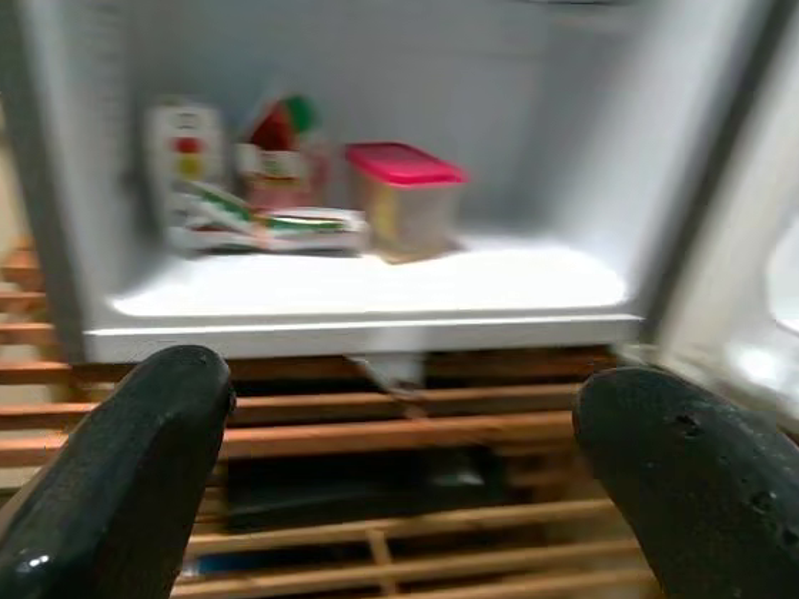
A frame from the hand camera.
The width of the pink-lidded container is 7 cm.
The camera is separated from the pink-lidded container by 40 cm.
